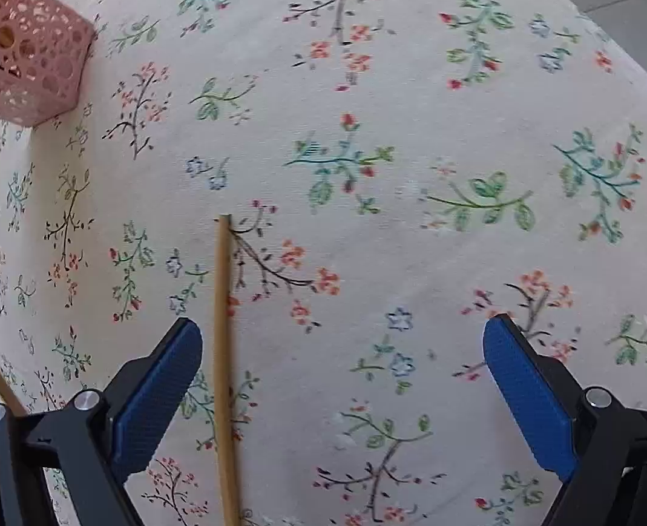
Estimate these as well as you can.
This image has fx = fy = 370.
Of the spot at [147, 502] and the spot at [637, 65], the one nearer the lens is the spot at [637, 65].
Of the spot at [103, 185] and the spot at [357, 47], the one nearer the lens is the spot at [357, 47].
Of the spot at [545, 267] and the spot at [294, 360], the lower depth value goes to the spot at [545, 267].
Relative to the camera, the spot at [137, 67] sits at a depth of 6.9 inches.
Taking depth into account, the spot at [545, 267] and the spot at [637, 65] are 4.4 inches apart.
